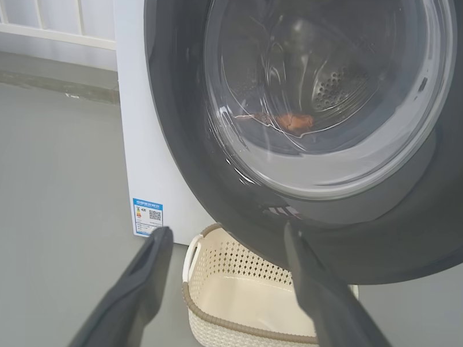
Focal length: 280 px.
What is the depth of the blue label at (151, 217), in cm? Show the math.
Physical span ~ 6.6 cm
Edges: (133, 217), (163, 217)
Apparent span = 163 - 133 = 30 px
Distance from the camera = focal length * physical span / apparent span = 280 * 6.6 / 30 = 61.6 cm
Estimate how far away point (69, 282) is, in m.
0.536
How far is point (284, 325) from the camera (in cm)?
54.7
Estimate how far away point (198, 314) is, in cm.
39.7
